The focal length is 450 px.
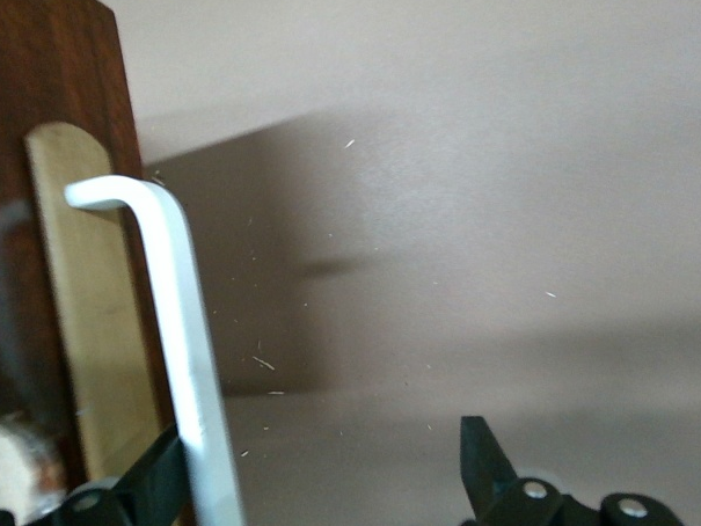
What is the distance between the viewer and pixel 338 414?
0.282 m

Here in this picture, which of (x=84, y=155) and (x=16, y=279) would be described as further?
(x=84, y=155)

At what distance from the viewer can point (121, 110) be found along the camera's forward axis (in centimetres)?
16.4

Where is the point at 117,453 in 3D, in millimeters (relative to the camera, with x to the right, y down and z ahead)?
(-70, 57, 134)

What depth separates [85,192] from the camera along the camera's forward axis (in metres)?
0.136

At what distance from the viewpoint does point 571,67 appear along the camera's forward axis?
0.232 meters

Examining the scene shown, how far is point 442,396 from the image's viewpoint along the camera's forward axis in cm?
26.1

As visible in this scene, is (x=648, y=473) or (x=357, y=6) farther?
(x=357, y=6)

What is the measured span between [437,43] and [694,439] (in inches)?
9.84

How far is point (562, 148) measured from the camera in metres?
0.235

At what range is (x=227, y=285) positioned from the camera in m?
0.301

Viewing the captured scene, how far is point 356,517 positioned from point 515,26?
304 mm

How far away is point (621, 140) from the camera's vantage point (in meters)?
0.226

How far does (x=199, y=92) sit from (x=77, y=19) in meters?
0.148

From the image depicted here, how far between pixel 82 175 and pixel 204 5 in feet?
0.687

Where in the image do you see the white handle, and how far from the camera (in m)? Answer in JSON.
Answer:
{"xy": [185, 355], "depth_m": 0.129}

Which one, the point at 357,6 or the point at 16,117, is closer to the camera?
the point at 16,117

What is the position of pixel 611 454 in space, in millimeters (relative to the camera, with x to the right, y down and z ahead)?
(140, 103, 235)
